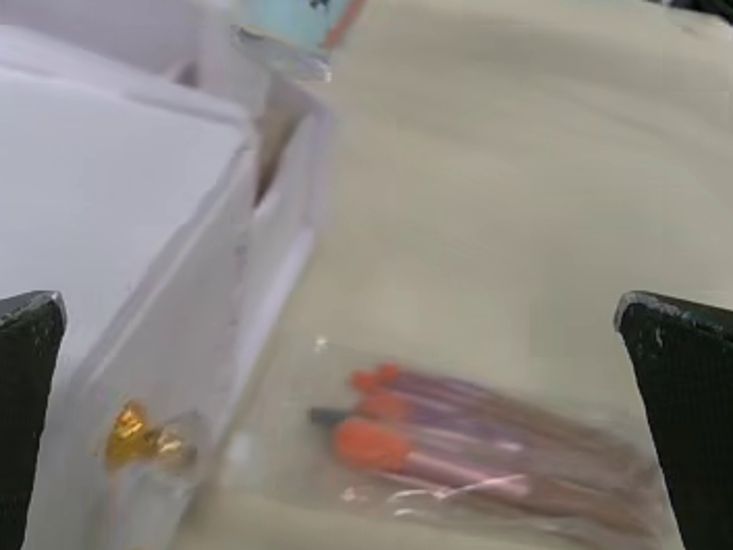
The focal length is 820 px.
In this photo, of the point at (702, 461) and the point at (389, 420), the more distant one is the point at (389, 420).
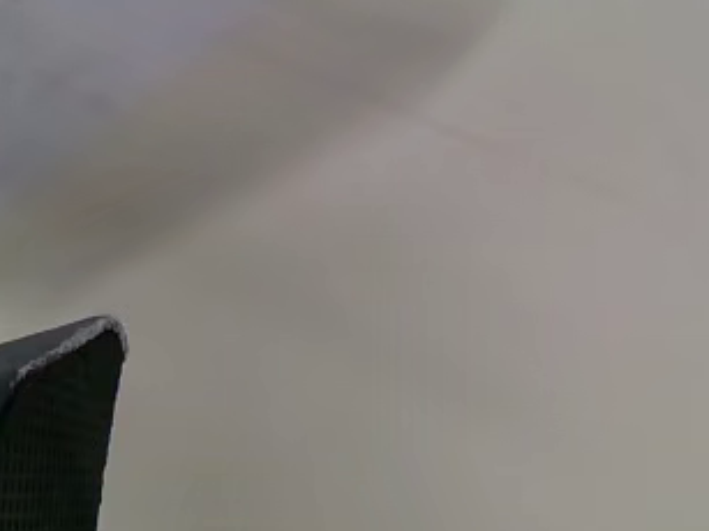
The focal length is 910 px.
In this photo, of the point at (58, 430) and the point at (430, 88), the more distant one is the point at (430, 88).
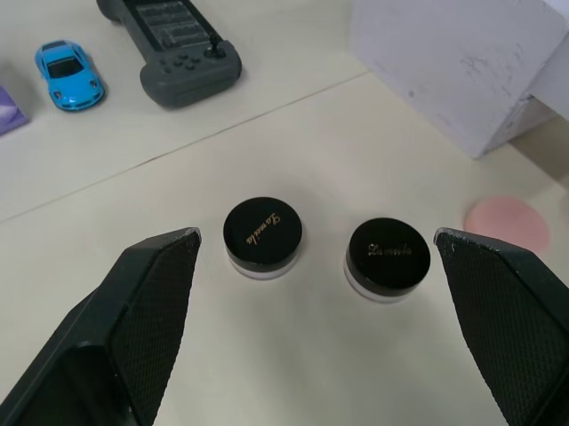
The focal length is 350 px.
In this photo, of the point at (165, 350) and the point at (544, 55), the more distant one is the point at (544, 55).
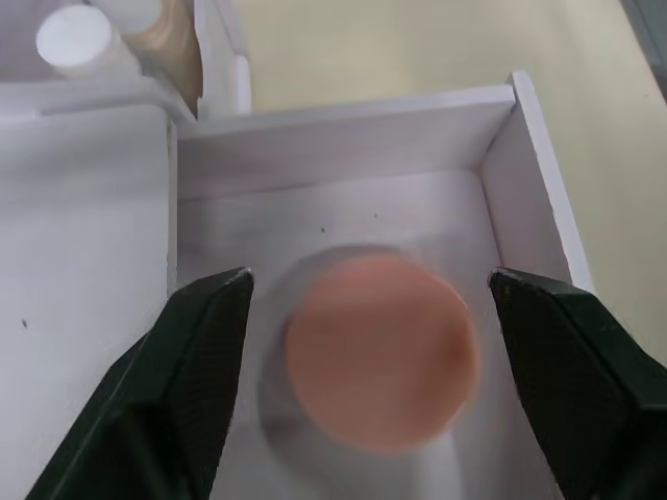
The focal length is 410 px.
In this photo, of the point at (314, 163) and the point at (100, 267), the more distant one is the point at (314, 163).
